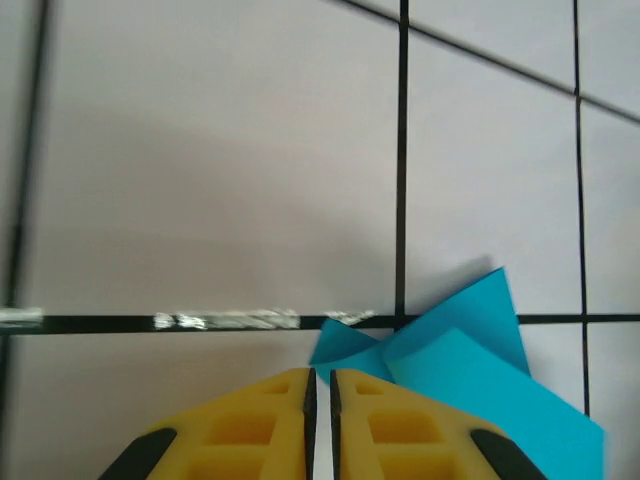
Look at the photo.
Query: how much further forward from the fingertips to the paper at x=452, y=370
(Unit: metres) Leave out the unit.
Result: 0.026
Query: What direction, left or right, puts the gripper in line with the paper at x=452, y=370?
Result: right
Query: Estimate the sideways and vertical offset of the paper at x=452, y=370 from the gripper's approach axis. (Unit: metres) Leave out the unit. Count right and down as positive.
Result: (0.041, 0.020)
